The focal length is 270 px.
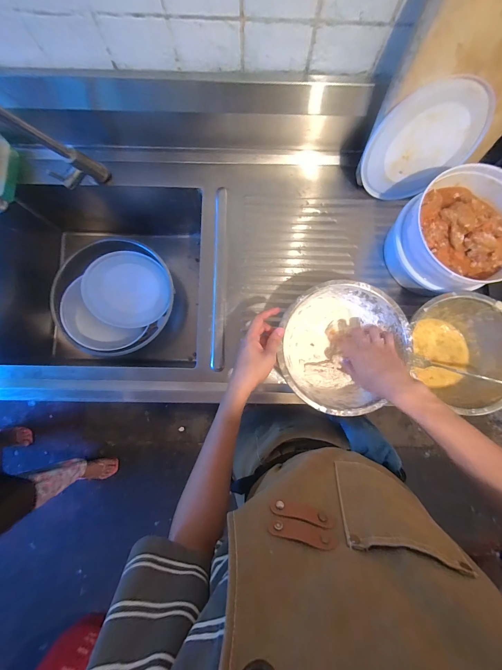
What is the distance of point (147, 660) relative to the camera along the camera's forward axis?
218 millimetres

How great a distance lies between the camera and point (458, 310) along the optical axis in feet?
1.748

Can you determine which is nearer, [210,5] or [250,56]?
[210,5]

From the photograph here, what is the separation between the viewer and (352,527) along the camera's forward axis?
10.74 inches

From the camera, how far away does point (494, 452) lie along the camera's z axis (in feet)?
1.119

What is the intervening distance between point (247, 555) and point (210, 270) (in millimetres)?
488

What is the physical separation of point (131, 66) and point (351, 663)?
79.9cm

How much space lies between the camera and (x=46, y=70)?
19.12 inches

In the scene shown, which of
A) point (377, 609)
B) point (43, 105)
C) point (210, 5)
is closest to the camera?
point (377, 609)

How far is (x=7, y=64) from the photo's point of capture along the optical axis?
18.63 inches

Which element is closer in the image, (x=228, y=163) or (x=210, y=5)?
(x=210, y=5)

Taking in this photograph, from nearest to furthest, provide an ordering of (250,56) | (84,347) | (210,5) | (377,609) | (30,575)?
(377,609)
(210,5)
(250,56)
(84,347)
(30,575)

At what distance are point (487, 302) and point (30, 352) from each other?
1.030 m

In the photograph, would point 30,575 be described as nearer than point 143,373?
No

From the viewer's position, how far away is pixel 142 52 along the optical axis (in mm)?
451

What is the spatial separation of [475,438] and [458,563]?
6.81 inches

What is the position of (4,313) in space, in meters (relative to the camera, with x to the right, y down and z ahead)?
(-0.578, -0.051, 0.629)

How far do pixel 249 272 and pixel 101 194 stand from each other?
53.7 centimetres

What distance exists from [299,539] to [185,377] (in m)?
0.367

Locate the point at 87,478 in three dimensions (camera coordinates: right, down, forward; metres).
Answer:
(-0.800, 0.703, 1.318)

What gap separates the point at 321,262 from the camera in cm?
61.3

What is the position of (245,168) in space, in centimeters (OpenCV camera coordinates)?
(-1.2, -37.4, 60.4)

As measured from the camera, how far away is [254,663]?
17.6 centimetres
